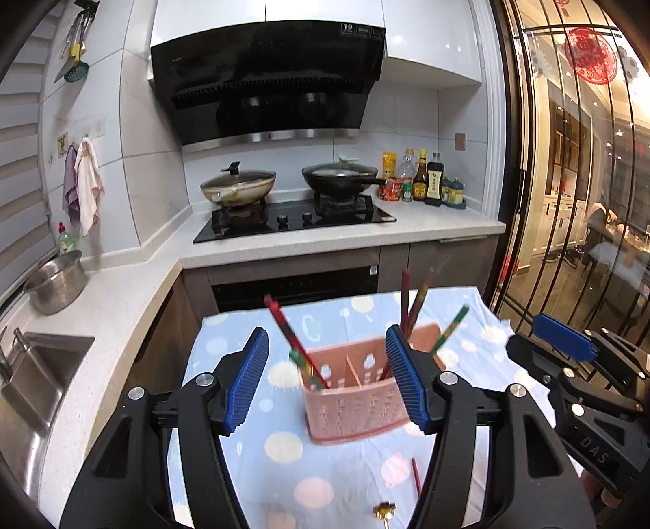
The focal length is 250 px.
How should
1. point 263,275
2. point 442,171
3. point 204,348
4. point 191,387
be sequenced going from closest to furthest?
point 191,387, point 204,348, point 263,275, point 442,171

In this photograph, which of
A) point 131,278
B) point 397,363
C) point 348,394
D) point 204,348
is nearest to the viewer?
point 397,363

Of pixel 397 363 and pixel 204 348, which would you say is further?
pixel 204 348

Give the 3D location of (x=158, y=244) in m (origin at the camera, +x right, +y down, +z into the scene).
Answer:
(-0.618, -0.074, 0.777)

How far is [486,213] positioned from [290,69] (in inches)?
41.64

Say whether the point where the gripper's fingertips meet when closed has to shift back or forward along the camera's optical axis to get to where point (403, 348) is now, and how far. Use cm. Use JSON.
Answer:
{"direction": "back", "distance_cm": 3.0}

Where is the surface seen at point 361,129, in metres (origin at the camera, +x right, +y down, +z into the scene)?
(0.191, -0.713, 1.177)

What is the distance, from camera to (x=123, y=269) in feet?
2.079

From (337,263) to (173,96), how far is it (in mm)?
904

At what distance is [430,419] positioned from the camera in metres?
0.063

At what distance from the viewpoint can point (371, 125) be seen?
1.175 meters

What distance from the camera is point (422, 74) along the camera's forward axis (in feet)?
2.819

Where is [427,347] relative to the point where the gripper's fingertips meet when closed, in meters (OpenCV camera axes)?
(0.140, 0.079, 0.179)

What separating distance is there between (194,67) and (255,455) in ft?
3.612

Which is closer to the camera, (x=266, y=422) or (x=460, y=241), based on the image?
(x=266, y=422)

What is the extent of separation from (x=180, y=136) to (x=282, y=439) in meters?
1.227

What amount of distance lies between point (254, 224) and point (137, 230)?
444 mm

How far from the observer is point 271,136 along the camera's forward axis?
41.89 inches

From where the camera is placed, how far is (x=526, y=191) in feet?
2.571

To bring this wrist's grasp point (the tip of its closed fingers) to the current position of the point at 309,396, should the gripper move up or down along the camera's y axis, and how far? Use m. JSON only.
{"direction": "down", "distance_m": 0.095}

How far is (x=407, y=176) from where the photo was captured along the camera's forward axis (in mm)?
1251

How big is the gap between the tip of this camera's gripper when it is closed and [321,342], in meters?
0.355

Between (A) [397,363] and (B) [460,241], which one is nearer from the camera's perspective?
(A) [397,363]

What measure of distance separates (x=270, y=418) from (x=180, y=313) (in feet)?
1.703

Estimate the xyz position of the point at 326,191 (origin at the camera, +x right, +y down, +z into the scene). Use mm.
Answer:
(4, -292, 980)

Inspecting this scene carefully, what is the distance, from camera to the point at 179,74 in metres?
0.601

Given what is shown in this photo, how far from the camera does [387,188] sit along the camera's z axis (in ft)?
3.853
